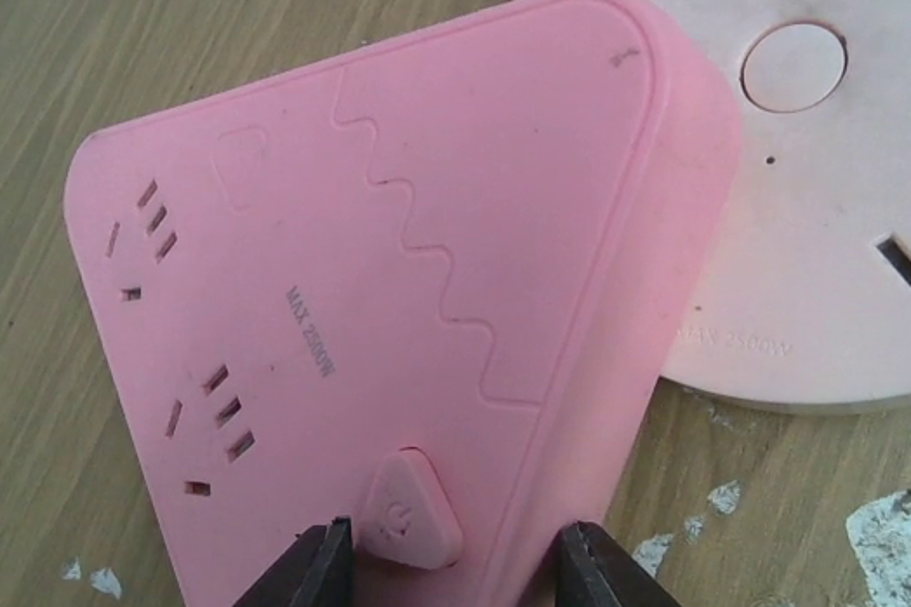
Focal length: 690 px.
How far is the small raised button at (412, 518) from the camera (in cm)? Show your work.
Actual span ~ 1.3 cm
Edges: (398, 563), (430, 467)
Span in pixels = sqrt((430 - 398)**2 + (563 - 467)**2) = 101 px
Depth = focal length * actual span / span in pixels = 690 * 1.3 / 101 = 8.9 cm
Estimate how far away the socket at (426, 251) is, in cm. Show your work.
Actual span ~ 7.7 cm
Edges: (363, 49), (529, 578)
Span in pixels = sqrt((529 - 363)**2 + (578 - 49)**2) = 554 px
Depth = focal length * actual span / span in pixels = 690 * 7.7 / 554 = 9.6 cm
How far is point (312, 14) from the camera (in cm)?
18.2
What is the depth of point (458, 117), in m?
0.088
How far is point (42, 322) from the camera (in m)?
0.182
